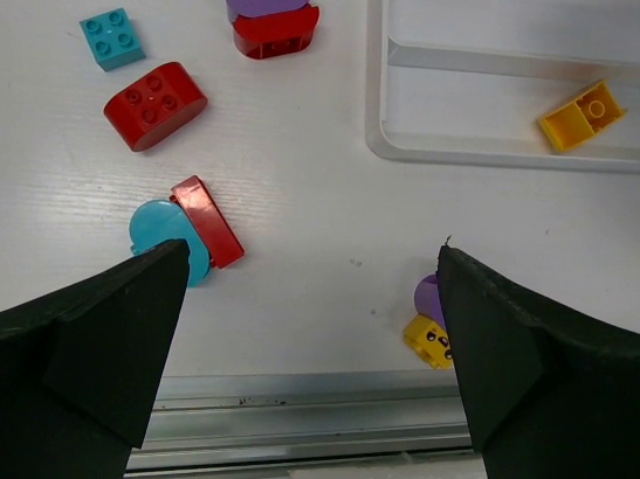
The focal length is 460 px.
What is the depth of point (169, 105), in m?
0.30
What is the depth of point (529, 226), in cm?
37.8
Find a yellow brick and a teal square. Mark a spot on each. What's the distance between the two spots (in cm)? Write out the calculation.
Yellow brick: pixel (582, 115), depth ≈ 34.1 cm
Teal square: pixel (112, 37), depth ≈ 31.5 cm
Offset across the image ≈ 34.2 cm
Depth offset = 34.1 − 31.5 = 2.6 cm
Straight-line distance = √(offset across the image² + depth offset²) = √(34.2² + 2.6²) = 34.3 cm
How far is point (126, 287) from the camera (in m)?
0.11
